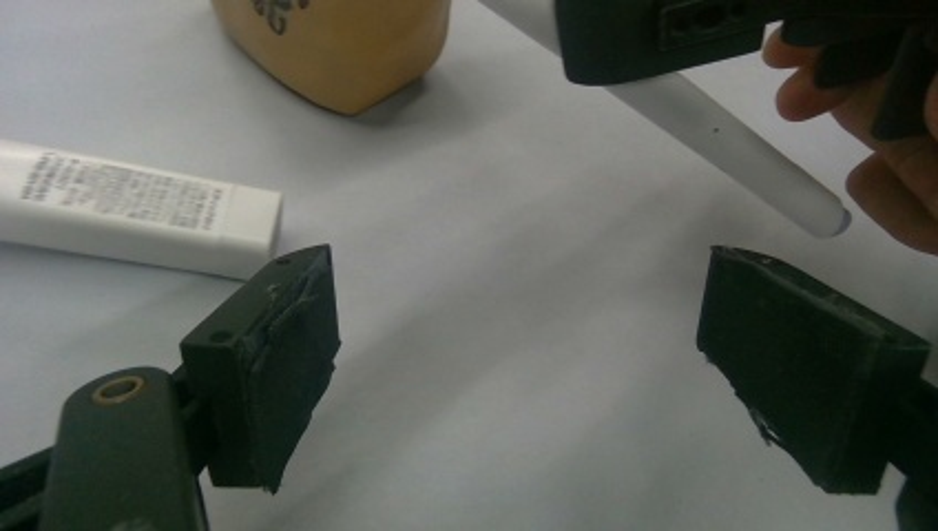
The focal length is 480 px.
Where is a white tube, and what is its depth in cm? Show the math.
Pixel: (87, 204)
Edge pixels: (127, 259), (142, 169)
Size in pixels = sqrt((142 - 127)**2 + (259 - 169)**2) = 91 px
Actual size ~ 2.2 cm
Depth = focal length * actual size / size in pixels = 480 * 2.2 / 91 = 11.6 cm
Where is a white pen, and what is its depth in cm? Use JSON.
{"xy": [666, 98], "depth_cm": 11.2}
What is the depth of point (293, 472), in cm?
11.3
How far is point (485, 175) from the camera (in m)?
0.178
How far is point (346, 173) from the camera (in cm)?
16.0
